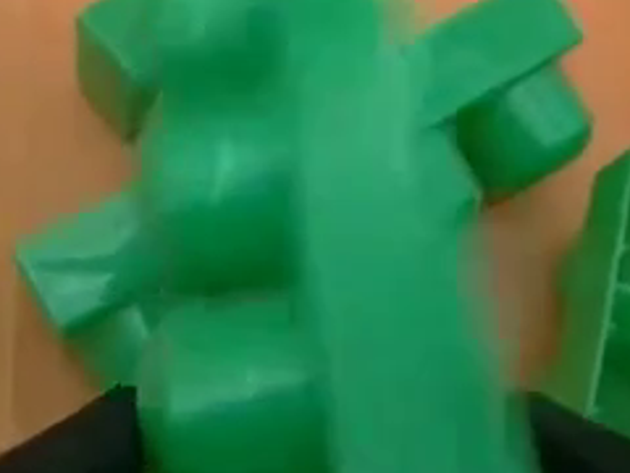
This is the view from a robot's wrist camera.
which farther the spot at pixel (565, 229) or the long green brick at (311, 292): the spot at pixel (565, 229)
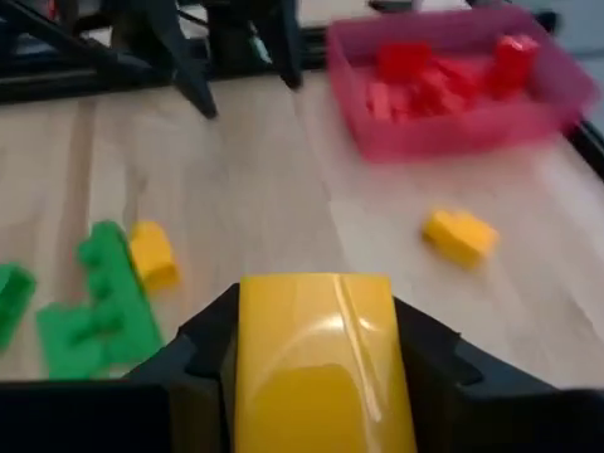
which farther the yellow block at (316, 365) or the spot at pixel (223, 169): the spot at pixel (223, 169)
